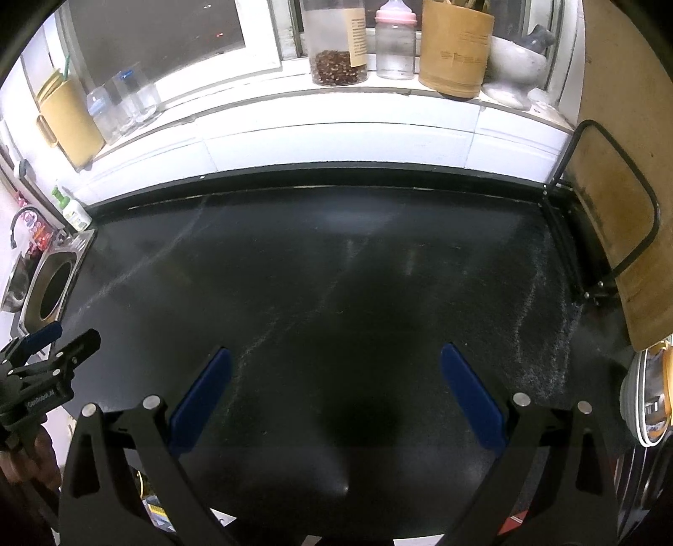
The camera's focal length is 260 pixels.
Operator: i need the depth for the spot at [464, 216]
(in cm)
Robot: 37.6
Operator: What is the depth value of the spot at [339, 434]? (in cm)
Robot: 24.2
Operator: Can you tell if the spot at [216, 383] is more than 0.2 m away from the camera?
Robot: no
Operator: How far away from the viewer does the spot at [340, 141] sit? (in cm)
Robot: 36.4
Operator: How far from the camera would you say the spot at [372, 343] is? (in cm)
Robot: 29.1
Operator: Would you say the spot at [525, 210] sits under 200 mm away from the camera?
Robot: no
